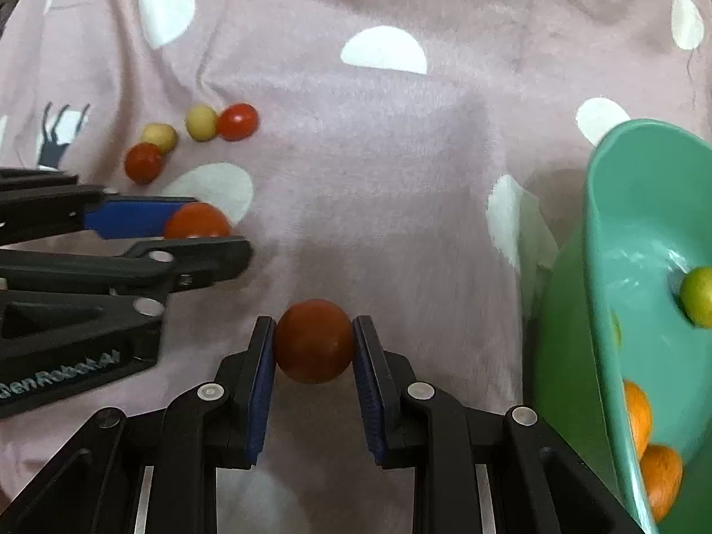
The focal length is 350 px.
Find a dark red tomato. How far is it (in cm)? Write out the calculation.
Pixel: (314, 334)
Opposite edges: (314, 299), (314, 383)
Apparent size = 383 - 299 = 84 px
Physical size: about 2.8 cm
Distance from the camera = focal length * physical size / apparent size = 350 * 2.8 / 84 = 11.7 cm
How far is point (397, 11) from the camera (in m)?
0.24
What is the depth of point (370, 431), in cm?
7.7
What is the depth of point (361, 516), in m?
0.09
